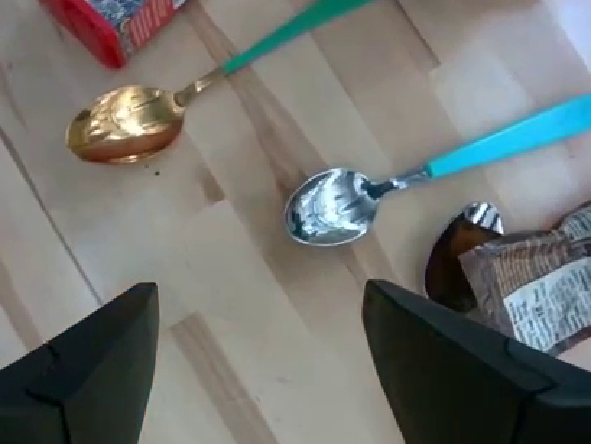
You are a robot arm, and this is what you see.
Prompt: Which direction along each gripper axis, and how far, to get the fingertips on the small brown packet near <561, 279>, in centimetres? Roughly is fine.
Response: Right by 17 centimetres, down by 6 centimetres, forward by 13 centimetres

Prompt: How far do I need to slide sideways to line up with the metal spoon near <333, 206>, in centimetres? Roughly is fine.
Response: Right by 4 centimetres

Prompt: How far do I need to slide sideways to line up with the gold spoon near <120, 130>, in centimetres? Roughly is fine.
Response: Left by 6 centimetres

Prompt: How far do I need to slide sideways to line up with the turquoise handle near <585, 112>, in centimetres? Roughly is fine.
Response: Right by 19 centimetres

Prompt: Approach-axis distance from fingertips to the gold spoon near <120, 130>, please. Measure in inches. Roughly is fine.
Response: 5 inches

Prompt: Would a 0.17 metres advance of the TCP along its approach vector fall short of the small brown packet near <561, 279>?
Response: No

